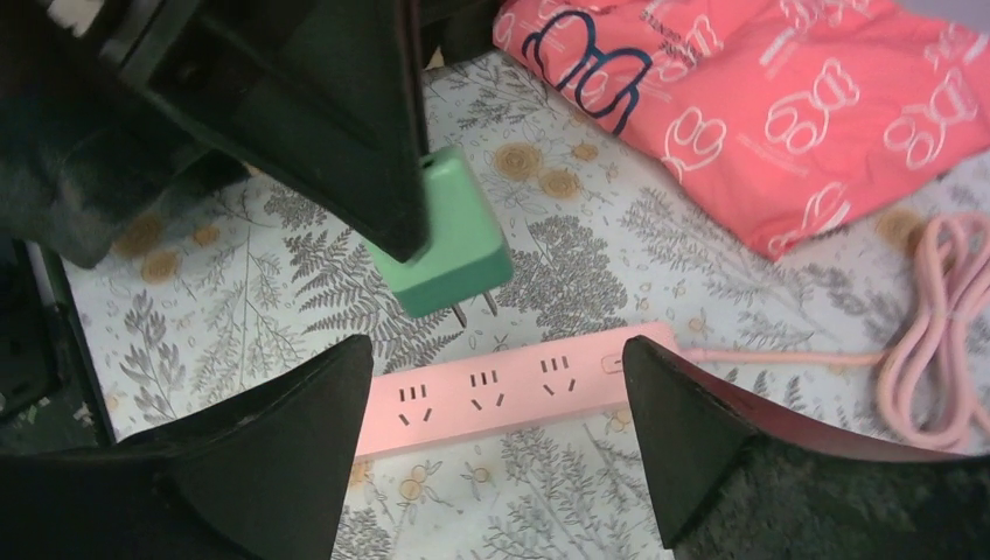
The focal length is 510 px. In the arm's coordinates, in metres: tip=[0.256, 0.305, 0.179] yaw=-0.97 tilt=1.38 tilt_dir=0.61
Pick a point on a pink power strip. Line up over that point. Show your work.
Pink power strip: pixel (537, 384)
Where the gripper would land: (517, 458)
Error right in the picture ≈ 0.013 m
Error up in the picture ≈ 0.036 m
Picture right, in the arm's axes = (cos(yaw), sin(yaw)) = (cos(-0.97), sin(-0.97)) = (0.565, -0.825)
Picture up, in the arm's axes = (-sin(yaw), cos(yaw)) = (0.825, 0.565)
Move = error right × picture right + error up × picture up = 0.013 × (0.565, -0.825) + 0.036 × (0.825, 0.565) = (0.037, 0.010) m
Goal = tip + move = (0.256, 0.305) + (0.037, 0.010) = (0.293, 0.315) m
Distance to move = √(0.037² + 0.010²) = 0.038 m
Lined up already (within 0.02 m)? 0.038 ≥ 0.02, so no
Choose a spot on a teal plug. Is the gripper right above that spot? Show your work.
Teal plug: pixel (462, 265)
Where the gripper would land: (517, 458)
Error right in the picture ≈ -0.011 m
Error up in the picture ≈ 0.027 m
Picture right, in the arm's axes = (cos(yaw), sin(yaw)) = (cos(-0.97), sin(-0.97)) = (0.565, -0.825)
Picture up, in the arm's axes = (-sin(yaw), cos(yaw)) = (0.825, 0.565)
Move = error right × picture right + error up × picture up = -0.011 × (0.565, -0.825) + 0.027 × (0.825, 0.565) = (0.016, 0.024) m
Goal = tip + move = (0.256, 0.305) + (0.016, 0.024) = (0.272, 0.329) m
Distance to move = √(0.016² + 0.024²) = 0.029 m
Lined up (within 0.02 m)? 0.029 ≥ 0.02, so no
